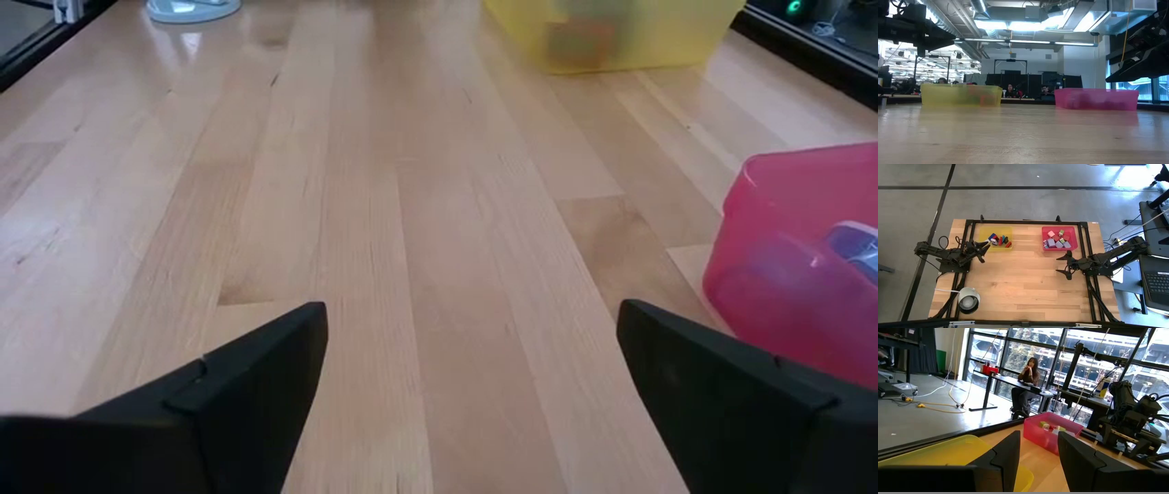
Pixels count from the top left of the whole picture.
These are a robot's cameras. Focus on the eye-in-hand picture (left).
Operator: Estimate the straight-line distance from the gripper tips to the red tray located at (810, 261). No need to be exact. Say it as you would aloud.
Robot: thirteen centimetres
